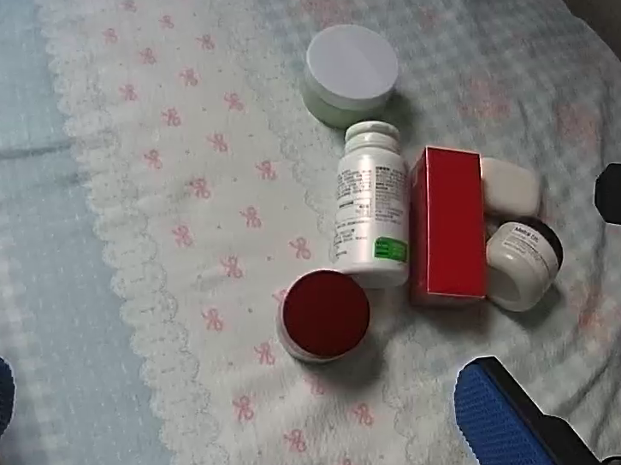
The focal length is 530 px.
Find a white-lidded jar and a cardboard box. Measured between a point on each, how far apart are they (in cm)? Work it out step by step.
White-lidded jar: at (371, 174), depth ≈ 32.8 cm
Cardboard box: at (447, 185), depth ≈ 33.5 cm
Difference in the image plane ≈ 5.7 cm
Depth difference = 33.5 − 32.8 = 0.7 cm
Total distance = √(difference in the image plane² + depth difference²) = √(5.7² + 0.7²) = 5.7 cm
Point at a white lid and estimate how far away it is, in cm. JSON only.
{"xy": [352, 62], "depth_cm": 36.5}
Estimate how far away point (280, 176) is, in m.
0.375
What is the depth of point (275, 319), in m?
0.340
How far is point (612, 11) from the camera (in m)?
0.532
